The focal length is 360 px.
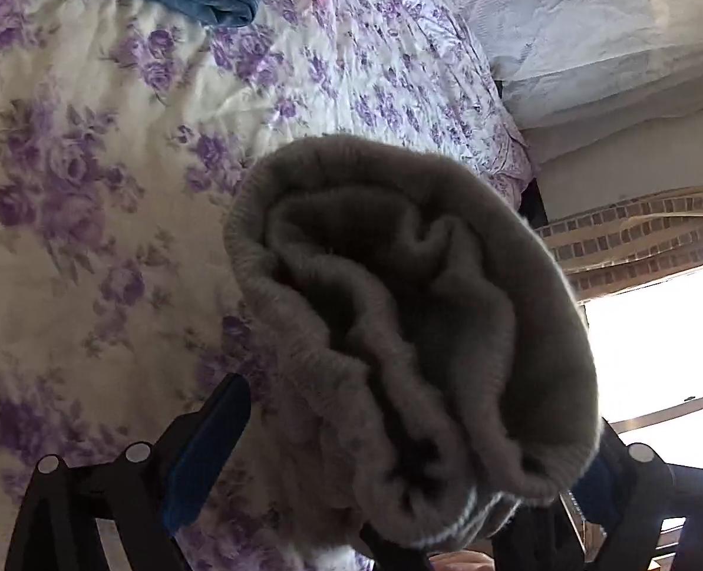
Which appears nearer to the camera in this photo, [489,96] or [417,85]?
[417,85]

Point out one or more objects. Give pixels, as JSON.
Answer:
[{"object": "floral bedspread", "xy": [68, 174]}, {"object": "pants", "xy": [409, 327]}]

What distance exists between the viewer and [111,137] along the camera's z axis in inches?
5.00

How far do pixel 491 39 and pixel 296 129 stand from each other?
2.493ft

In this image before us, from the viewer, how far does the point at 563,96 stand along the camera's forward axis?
2.754 ft

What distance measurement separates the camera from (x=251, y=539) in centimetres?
13.6

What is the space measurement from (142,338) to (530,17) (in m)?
0.965

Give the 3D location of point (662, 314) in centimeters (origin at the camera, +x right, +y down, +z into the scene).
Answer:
(111.0, 11.1, 96.2)

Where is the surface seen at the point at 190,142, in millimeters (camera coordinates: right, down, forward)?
(-86, -73, 168)

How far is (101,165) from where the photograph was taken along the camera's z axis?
12.2 cm

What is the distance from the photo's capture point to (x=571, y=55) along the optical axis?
696mm

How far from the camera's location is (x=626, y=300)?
1054 millimetres

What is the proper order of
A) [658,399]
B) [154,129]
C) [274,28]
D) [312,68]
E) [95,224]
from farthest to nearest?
[658,399] > [312,68] > [274,28] > [154,129] > [95,224]

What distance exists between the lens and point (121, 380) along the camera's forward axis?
0.384 ft

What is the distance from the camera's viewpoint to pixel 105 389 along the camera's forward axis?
0.110 m

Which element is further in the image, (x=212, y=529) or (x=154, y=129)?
(x=154, y=129)

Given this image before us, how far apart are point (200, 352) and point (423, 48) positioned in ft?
2.408

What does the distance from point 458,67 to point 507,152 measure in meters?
0.349
